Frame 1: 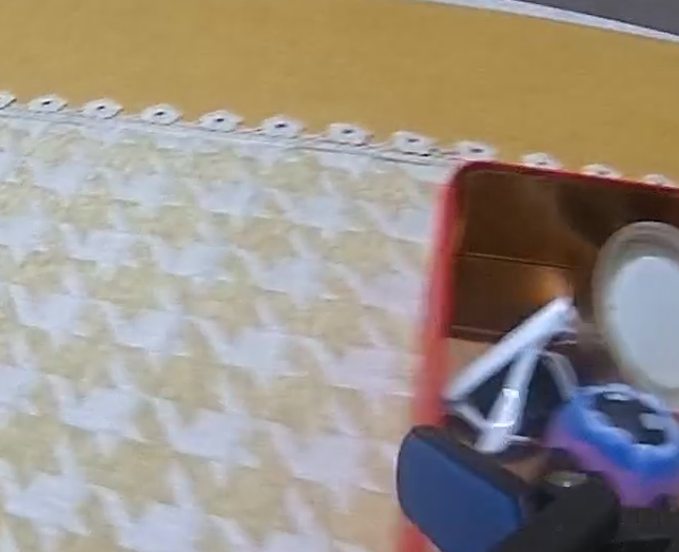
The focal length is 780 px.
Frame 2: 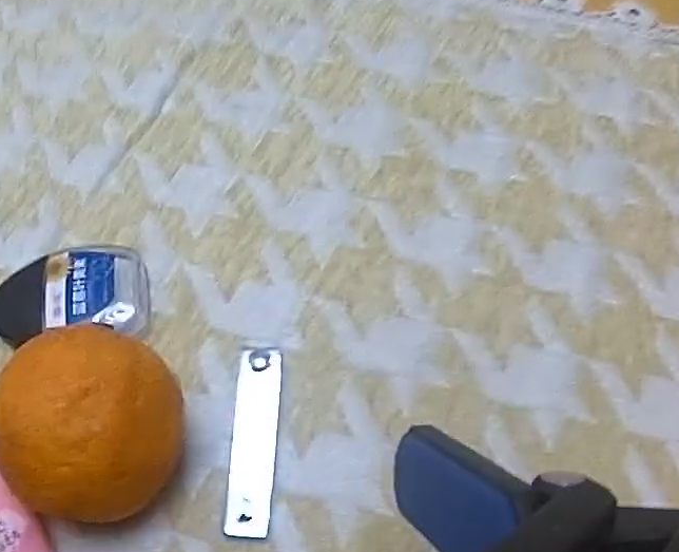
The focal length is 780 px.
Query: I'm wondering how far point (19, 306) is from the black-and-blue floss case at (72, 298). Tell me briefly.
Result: ~1.9 centimetres
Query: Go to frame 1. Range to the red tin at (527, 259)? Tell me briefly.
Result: About 33.9 centimetres.
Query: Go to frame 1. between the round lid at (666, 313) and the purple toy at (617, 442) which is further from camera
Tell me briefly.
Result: I think the round lid.
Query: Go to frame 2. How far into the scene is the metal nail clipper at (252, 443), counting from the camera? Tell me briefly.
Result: It's 22.4 centimetres away.
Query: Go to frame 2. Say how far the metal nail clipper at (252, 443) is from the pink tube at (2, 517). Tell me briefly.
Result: About 7.5 centimetres.
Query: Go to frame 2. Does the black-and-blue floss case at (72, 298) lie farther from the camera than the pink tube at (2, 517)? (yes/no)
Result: Yes
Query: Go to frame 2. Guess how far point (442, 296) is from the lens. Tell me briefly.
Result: It's about 25.5 centimetres away.
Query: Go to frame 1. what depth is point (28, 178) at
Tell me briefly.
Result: Roughly 38.5 centimetres.
